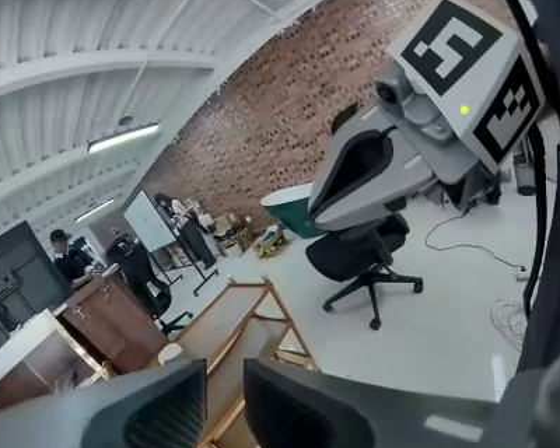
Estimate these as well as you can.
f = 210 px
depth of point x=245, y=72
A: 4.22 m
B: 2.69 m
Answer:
B: 2.69 m
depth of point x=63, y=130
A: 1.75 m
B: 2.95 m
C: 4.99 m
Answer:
A: 1.75 m
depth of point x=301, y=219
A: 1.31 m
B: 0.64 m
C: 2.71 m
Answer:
C: 2.71 m
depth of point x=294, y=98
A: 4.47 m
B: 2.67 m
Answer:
B: 2.67 m
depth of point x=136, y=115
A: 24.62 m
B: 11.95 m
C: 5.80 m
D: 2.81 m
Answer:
D: 2.81 m
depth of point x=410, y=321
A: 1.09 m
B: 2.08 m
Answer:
A: 1.09 m
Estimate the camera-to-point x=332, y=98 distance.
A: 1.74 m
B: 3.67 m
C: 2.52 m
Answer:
C: 2.52 m
